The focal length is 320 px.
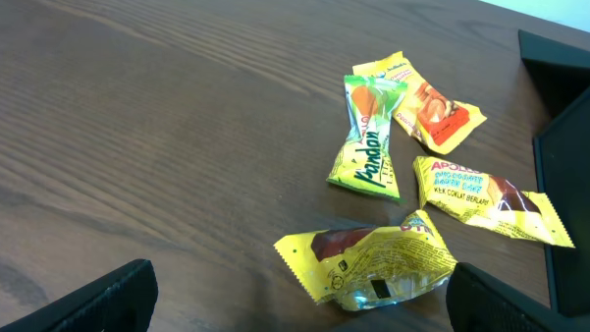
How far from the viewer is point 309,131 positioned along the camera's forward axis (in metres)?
0.283

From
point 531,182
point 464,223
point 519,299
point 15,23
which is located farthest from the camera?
point 15,23

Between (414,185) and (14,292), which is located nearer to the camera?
(14,292)

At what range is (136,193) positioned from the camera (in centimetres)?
22.8

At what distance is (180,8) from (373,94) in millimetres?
263

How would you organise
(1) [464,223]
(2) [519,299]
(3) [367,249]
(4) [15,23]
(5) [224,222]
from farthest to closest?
1. (4) [15,23]
2. (1) [464,223]
3. (5) [224,222]
4. (3) [367,249]
5. (2) [519,299]

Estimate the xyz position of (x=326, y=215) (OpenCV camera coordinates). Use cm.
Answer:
(2.3, 3.6, 23.5)

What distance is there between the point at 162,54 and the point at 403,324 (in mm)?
319

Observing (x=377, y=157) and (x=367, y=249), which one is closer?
(x=367, y=249)

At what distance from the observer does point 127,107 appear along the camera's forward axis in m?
0.275

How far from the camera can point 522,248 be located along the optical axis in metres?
0.237

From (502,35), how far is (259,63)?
1.146 ft

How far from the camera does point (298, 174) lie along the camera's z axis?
0.254 meters

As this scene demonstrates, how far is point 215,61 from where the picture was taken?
1.071ft

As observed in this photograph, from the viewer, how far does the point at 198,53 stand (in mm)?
331

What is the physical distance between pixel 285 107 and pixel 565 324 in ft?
0.853

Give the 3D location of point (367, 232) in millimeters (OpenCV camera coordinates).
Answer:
(43, 39, 189)

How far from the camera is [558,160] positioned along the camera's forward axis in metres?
0.263

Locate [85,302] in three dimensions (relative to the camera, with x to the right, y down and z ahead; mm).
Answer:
(-44, 29, 68)

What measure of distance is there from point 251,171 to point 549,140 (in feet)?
0.890

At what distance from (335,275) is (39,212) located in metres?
0.197

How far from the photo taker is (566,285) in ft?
0.680

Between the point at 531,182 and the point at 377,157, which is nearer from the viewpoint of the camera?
the point at 377,157
